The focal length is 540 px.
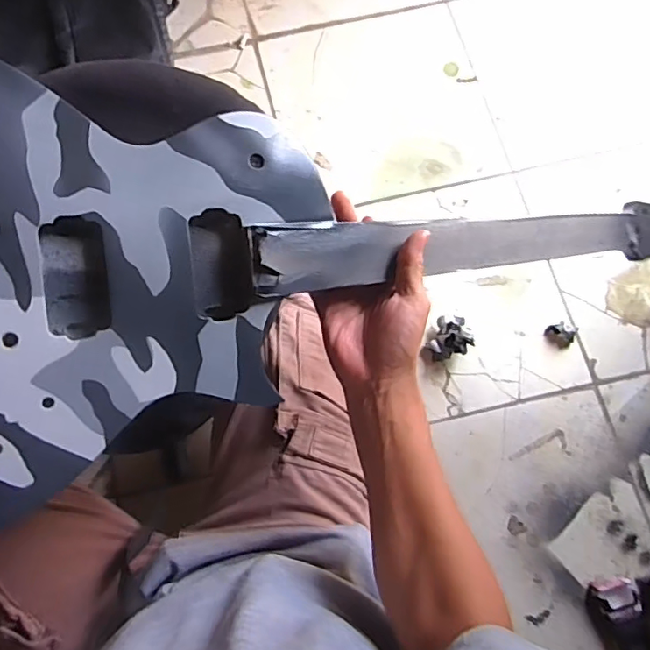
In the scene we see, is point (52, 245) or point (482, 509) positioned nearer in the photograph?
point (52, 245)

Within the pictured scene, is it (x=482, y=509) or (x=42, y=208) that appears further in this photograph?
(x=482, y=509)

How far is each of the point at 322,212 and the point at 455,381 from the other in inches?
21.85

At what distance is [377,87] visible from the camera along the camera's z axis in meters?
1.035

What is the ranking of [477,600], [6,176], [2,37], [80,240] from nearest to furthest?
[6,176] < [80,240] < [477,600] < [2,37]

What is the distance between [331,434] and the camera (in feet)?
1.964

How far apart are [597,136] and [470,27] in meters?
0.329

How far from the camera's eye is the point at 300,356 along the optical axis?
63.6 centimetres

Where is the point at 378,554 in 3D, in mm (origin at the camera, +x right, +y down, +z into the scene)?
(42, 185, 448)

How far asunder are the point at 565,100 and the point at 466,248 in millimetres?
723

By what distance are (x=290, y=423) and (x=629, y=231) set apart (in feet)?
1.420

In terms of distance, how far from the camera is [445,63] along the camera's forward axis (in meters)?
1.057

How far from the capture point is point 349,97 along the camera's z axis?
1.025 metres

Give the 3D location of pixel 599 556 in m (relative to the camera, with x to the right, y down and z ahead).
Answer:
(0.409, 0.348, 0.867)

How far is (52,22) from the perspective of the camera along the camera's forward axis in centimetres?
97.1

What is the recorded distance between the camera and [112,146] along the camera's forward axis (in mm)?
362

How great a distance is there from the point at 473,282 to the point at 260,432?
50.3 centimetres

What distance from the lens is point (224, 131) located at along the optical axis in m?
0.398

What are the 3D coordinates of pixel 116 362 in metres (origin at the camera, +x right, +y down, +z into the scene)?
(-0.148, 0.026, 0.369)

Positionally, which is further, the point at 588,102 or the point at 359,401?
the point at 588,102

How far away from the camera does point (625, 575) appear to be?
0.855 m

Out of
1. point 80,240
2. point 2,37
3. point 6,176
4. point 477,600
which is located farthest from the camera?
point 2,37

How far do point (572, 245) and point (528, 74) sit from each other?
65.0 cm
